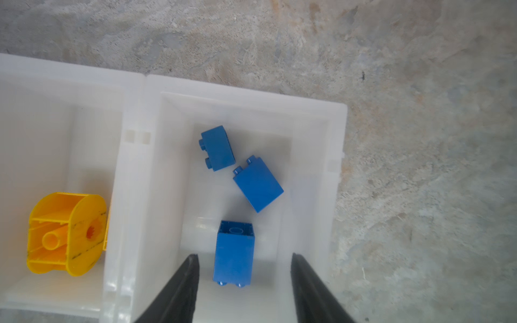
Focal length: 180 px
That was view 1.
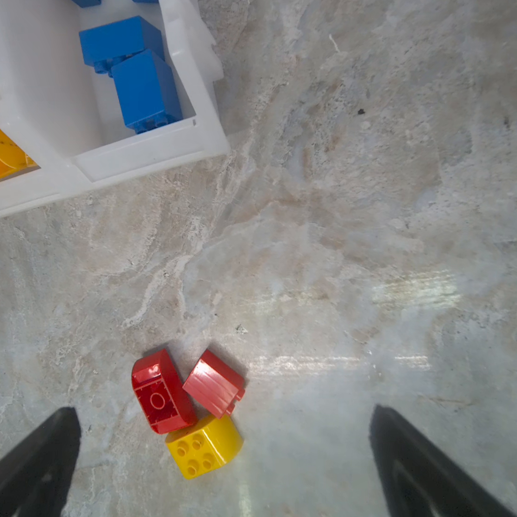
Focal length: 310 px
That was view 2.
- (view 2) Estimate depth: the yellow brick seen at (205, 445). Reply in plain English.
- I'd estimate 9.7 inches.
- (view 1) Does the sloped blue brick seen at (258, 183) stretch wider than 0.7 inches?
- Yes.
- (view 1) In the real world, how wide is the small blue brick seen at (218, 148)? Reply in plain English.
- Around 0.8 inches across.
